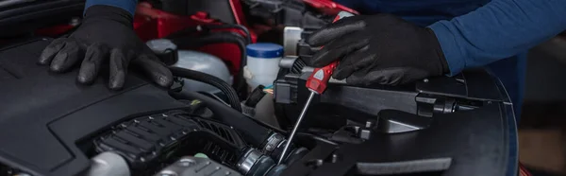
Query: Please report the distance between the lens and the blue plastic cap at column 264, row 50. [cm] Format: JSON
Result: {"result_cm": 141.5}
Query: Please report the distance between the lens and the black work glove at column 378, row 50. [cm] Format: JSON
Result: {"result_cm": 114.9}
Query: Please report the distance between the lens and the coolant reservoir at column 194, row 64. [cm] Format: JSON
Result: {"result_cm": 142.3}
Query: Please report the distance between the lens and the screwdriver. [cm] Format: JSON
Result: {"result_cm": 112.1}
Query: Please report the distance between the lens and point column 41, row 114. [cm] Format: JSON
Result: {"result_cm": 97.5}
